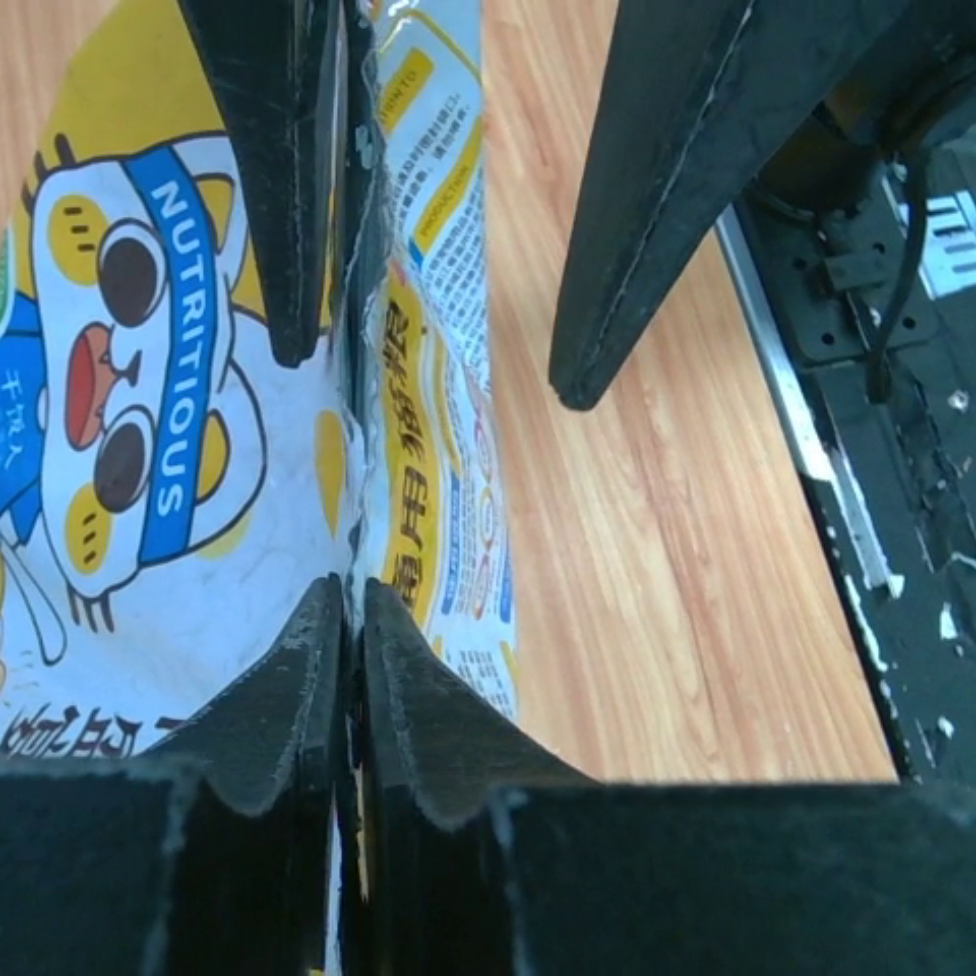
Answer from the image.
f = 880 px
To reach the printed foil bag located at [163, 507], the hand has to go left.
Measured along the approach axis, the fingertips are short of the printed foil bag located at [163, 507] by 5 centimetres.
